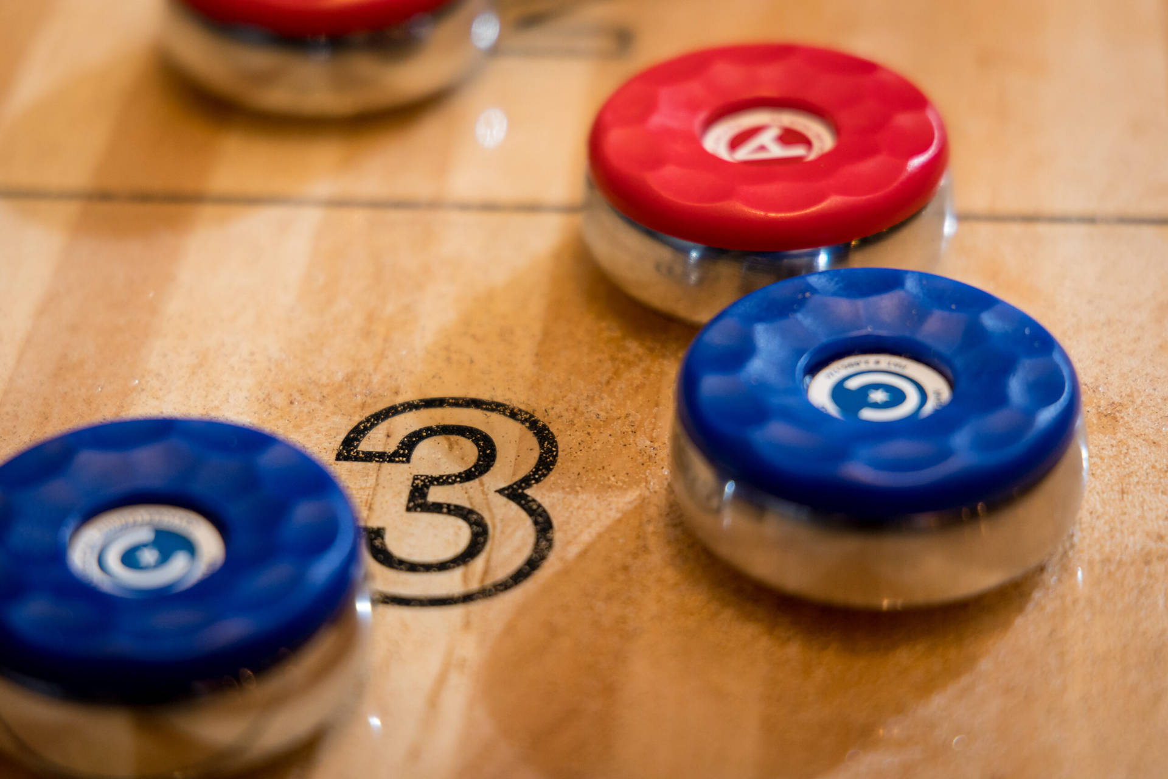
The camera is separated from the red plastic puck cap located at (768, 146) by 31.7 cm.
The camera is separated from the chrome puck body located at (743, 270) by 29.9 cm.
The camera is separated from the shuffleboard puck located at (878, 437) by 25.6 cm.
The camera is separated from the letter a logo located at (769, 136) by 32.0 cm.
